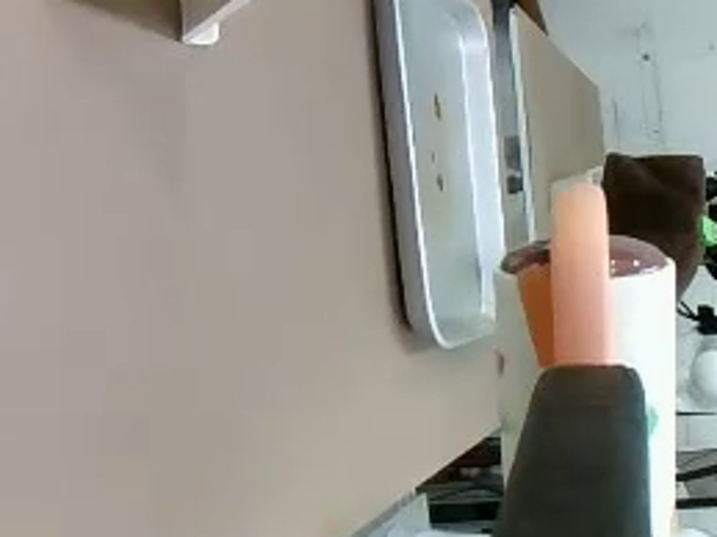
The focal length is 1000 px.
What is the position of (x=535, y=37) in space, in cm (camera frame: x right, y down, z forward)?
(41.4, -56.3, 236.2)

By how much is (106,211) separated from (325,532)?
30.0 centimetres

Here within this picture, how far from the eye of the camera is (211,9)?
20.96 inches

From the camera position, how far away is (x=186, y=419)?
53.8cm

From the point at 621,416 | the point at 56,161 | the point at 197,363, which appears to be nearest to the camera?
the point at 621,416

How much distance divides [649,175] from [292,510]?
1.575 ft

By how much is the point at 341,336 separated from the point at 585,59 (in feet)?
10.97

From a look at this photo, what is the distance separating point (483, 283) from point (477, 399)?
0.14 meters

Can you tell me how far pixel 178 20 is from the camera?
0.56 m

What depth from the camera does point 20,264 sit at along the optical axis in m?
0.43

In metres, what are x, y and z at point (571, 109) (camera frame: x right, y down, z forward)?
(0.584, -0.452, 2.747)

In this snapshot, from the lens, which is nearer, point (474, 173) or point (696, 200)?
point (696, 200)

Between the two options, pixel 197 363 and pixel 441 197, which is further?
pixel 441 197

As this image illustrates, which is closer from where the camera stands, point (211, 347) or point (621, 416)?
point (621, 416)

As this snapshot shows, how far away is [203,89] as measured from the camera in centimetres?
58.6

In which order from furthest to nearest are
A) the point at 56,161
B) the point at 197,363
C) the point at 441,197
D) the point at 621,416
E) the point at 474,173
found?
the point at 474,173, the point at 441,197, the point at 197,363, the point at 56,161, the point at 621,416

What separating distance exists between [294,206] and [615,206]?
360 mm

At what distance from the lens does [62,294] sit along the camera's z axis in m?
0.45

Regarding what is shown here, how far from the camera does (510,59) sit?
2.15 m

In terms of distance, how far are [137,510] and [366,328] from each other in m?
0.33

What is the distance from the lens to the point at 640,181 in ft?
2.97

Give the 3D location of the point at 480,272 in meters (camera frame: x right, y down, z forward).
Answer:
(0.132, 0.004, 1.097)

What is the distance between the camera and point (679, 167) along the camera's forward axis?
0.90m
